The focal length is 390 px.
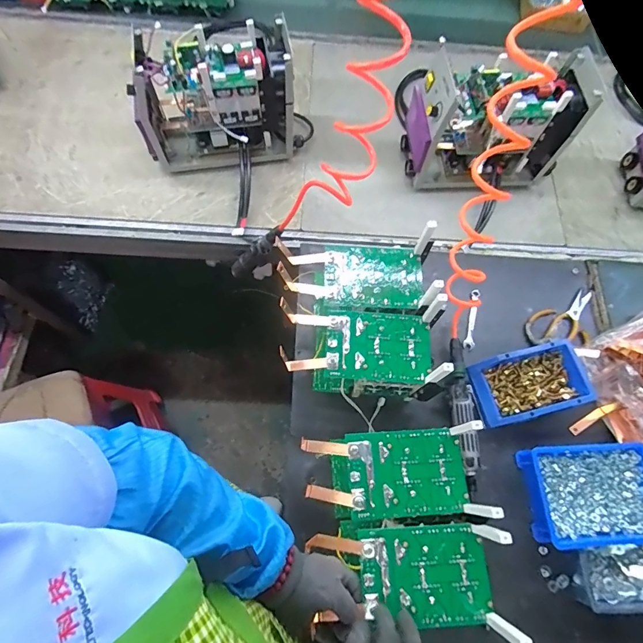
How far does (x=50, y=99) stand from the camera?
0.947 metres

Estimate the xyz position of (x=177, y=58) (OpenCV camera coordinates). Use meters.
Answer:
(-0.265, -0.483, 0.715)

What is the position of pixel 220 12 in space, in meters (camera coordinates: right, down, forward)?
(-0.277, -0.847, 1.067)

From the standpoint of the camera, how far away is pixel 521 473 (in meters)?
0.671

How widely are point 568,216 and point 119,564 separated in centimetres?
102.4

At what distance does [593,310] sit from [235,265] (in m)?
0.749

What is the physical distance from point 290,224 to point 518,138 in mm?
464

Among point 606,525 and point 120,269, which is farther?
point 120,269

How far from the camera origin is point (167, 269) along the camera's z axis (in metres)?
1.522

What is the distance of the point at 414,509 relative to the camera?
0.527 meters

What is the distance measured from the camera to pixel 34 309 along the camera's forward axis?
1.149 m

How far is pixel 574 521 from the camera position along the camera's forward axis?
0.618 m

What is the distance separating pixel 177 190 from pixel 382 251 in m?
0.497

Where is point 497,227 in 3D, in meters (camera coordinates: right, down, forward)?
(0.391, -0.208, 0.865)

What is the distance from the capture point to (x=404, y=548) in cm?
51.0

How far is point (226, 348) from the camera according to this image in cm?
148.9

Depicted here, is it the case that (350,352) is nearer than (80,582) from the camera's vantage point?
No

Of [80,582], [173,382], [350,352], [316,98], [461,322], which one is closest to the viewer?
[80,582]

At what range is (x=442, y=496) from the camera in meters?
0.535

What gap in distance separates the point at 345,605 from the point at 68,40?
1363 mm

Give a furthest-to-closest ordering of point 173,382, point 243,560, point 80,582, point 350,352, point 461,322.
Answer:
point 173,382, point 461,322, point 350,352, point 243,560, point 80,582

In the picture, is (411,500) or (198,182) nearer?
(411,500)

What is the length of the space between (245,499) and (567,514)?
1.701ft
